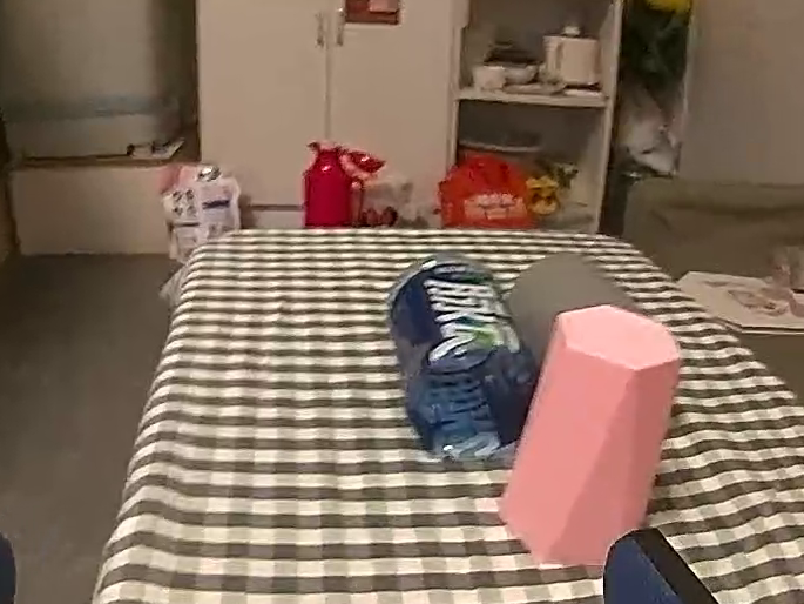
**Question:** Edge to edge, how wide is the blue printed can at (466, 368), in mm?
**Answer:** 60 mm.

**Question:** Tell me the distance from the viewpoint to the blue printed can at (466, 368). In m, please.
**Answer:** 0.319 m.

